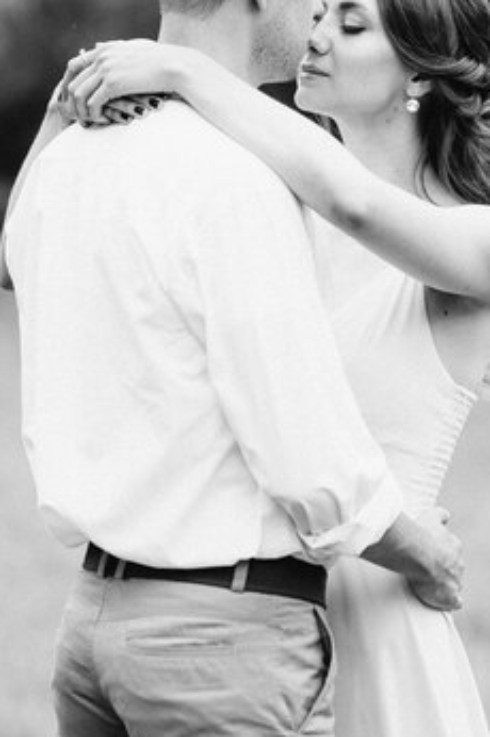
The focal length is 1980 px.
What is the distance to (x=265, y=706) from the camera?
97.0 inches

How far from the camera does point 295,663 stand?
251cm

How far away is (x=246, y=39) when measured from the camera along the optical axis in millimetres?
2619

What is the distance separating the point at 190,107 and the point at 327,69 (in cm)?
38

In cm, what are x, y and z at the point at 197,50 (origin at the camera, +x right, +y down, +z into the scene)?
(-6, -42, 261)

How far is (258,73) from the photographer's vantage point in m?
2.66

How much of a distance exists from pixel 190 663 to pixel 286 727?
0.47 feet

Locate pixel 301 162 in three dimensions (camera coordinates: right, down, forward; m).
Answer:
(0.07, -0.26, 2.52)

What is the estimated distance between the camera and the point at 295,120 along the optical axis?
100 inches

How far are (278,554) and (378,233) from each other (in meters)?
0.44

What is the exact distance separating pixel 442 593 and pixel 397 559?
0.41ft

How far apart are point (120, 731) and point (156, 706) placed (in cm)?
17

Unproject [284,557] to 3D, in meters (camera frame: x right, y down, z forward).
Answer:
(0.05, 0.24, 2.53)

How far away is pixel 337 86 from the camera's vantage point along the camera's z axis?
2897 mm

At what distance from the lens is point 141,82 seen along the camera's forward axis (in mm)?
2530

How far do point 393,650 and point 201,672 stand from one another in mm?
386

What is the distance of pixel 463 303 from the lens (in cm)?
278

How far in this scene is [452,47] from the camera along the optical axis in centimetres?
288
